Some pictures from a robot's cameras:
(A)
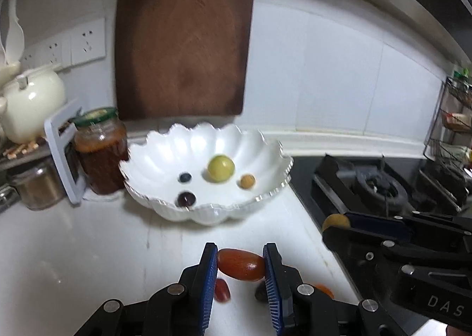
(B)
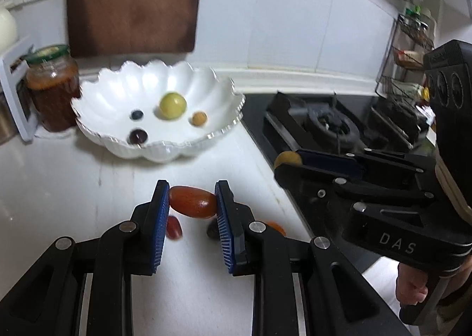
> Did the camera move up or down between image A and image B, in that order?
Down
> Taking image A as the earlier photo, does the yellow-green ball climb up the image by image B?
Yes
